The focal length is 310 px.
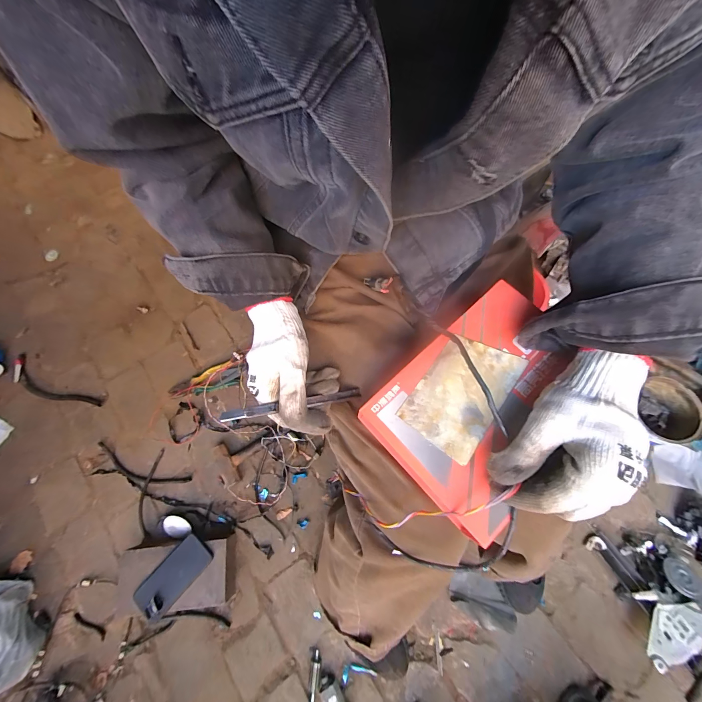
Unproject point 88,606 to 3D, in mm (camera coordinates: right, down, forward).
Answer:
(-550, 535, 642)

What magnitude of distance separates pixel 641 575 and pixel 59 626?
122.4 cm

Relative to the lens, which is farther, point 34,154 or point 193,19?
point 34,154

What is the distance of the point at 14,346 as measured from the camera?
85.4 cm

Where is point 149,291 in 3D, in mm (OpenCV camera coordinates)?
(-623, -185, 949)

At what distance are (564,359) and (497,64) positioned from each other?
0.829 feet

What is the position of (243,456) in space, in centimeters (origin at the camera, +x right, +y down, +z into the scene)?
(-26.0, 25.7, 74.5)

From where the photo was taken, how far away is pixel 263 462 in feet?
2.48

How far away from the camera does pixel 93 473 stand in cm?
72.8

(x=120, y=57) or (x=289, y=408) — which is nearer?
(x=120, y=57)

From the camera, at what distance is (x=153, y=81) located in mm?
193

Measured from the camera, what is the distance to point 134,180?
12.23 inches

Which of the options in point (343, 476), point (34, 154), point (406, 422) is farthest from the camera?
point (34, 154)

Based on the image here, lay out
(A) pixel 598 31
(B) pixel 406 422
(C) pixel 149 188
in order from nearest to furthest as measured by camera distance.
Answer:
(A) pixel 598 31 → (B) pixel 406 422 → (C) pixel 149 188

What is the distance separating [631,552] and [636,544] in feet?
0.07

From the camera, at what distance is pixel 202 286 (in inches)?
12.56

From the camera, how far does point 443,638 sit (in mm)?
633

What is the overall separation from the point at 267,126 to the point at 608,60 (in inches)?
6.36

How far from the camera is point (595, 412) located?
22.3 cm

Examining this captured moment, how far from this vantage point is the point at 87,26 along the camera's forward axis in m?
0.17

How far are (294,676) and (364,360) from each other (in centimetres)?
68.8

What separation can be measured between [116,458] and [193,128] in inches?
31.24

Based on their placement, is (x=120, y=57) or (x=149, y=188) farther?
(x=149, y=188)
